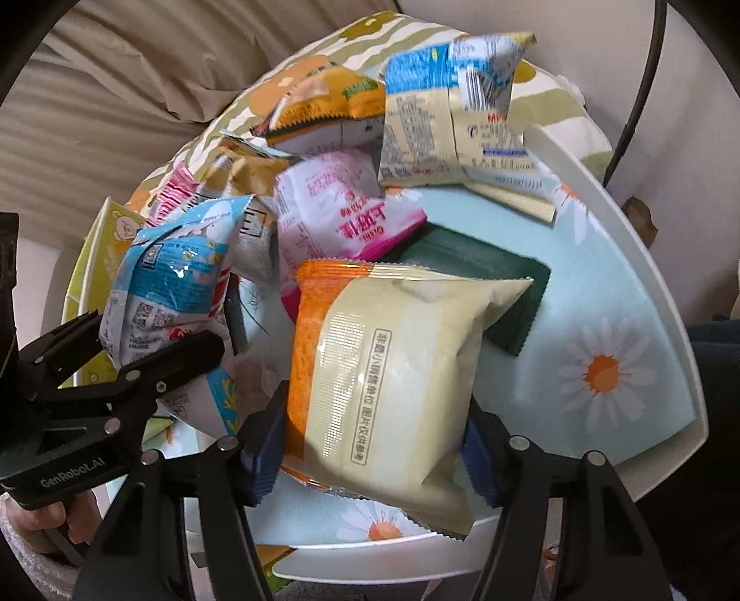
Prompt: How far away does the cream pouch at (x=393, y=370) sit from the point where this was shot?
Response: 8.5 cm

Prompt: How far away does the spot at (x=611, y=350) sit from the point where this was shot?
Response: 9.7 cm

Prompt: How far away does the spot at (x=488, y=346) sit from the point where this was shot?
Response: 13.3 cm

